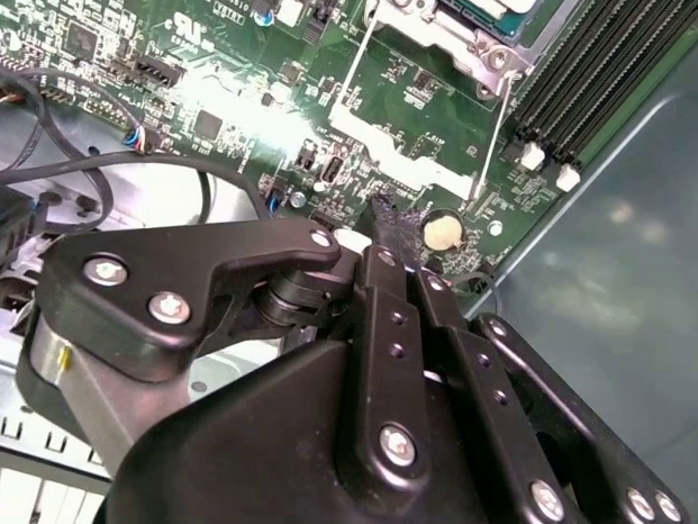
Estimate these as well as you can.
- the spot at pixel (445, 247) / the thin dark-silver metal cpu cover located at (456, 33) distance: 10cm
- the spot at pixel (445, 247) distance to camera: 23cm
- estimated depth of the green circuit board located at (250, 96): 19cm
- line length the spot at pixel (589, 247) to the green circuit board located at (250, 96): 16cm
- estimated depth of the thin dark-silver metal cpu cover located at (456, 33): 17cm
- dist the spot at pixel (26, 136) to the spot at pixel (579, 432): 25cm
